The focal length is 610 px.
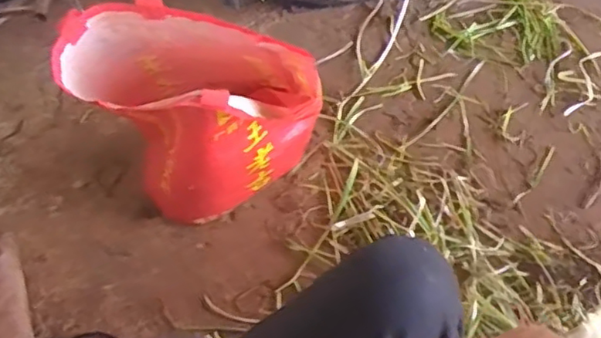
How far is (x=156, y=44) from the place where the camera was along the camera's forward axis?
0.885 metres

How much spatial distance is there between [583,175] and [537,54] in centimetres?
27.6

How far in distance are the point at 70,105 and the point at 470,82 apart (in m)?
0.772

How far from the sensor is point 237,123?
2.628 ft

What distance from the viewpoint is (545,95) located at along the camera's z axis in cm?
111.5

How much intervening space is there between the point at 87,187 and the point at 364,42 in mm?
591

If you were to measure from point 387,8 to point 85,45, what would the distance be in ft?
2.204

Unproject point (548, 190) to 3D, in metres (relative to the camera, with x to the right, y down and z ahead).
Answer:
(0.425, 0.036, 1.031)

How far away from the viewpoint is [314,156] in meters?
1.083

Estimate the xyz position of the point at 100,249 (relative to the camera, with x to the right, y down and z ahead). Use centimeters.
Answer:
(-32.9, 13.3, 103.5)

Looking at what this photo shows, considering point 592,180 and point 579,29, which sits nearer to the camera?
point 592,180

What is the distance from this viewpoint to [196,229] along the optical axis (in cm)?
103.7

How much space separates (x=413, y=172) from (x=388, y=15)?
388 mm

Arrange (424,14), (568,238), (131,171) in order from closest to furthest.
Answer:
(568,238) → (131,171) → (424,14)

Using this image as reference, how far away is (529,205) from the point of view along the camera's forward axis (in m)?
1.025

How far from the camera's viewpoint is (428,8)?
1274mm

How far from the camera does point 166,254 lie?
1.018 m

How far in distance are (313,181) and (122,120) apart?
38.8cm

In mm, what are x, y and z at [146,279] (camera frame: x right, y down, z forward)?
(-245, 176, 999)

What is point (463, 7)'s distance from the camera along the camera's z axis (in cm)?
126.1

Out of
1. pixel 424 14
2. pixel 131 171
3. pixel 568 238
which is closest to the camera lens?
pixel 568 238

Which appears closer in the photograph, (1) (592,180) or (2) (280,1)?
(1) (592,180)

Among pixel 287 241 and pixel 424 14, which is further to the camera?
pixel 424 14
